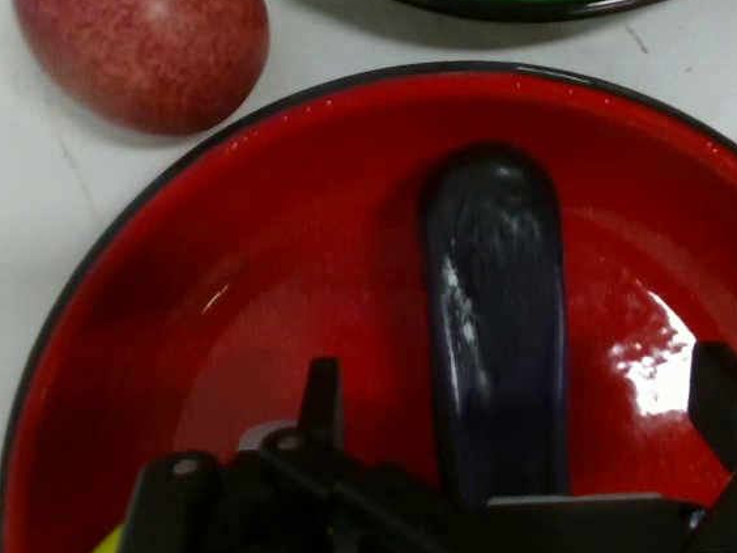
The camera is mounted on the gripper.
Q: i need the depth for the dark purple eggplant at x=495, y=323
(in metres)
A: 0.197 metres
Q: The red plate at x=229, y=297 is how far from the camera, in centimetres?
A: 23.2 centimetres
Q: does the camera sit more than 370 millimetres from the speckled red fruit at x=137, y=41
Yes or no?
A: No
